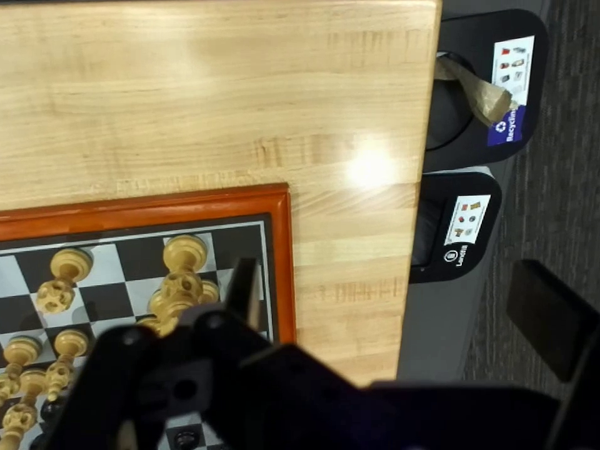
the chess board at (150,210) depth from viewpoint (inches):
14.7
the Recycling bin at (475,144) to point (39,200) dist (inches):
32.1
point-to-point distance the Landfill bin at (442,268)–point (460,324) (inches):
39.6
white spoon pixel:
not in this picture
